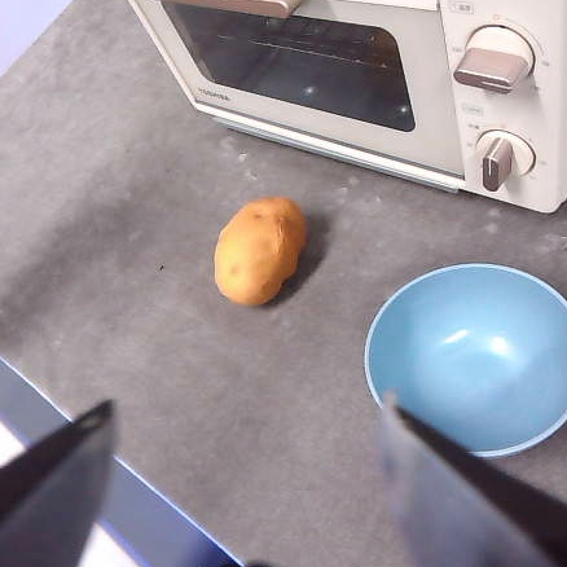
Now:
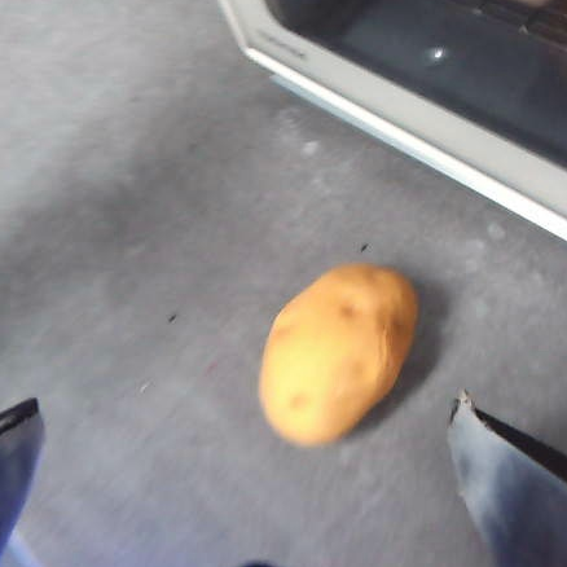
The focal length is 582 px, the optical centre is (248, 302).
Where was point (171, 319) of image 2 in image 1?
[161, 268]
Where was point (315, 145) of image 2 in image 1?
[245, 155]
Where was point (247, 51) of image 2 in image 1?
[196, 105]
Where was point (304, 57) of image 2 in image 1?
[229, 99]
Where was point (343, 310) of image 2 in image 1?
[255, 215]
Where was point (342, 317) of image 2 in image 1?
[255, 219]
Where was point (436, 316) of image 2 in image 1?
[322, 231]
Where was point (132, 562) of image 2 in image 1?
[146, 406]
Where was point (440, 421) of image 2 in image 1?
[328, 284]
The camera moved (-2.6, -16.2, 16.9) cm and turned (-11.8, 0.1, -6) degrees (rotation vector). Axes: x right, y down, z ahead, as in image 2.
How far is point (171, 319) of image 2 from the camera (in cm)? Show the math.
In image 1: (161, 268)
Lens distortion: small
Corrected for the turn = (161, 268) rotated by (11.8, -0.1, 6) degrees = (167, 135)
Disparity in y = 135 - 319 = -184 px
Pixels from centre = 135 - 302 = -167 px
Depth = (focal length · move down - pixels from centre · move ahead) / disparity = (582 · (-16.2) - (-167) · 16.9) / (-184) = (-9428.4 - (-2822.3)) / (-184) = -6606.1 / (-184) = 35.9 cm
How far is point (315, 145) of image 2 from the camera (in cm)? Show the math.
In image 1: (245, 155)
Lens distortion: small
Corrected for the turn = (245, 155) rotated by (11.8, -0.1, 6) degrees = (267, 19)
Disparity in y = 19 - 145 = -126 px
Pixels from centre = 19 - 302 = -283 px
Depth = (focal length · move down - pixels from centre · move ahead) / disparity = (582 · (-16.2) - (-283) · 16.9) / (-126) = (-9428.4 - (-4782.7)) / (-126) = -4645.7 / (-126) = 36.9 cm
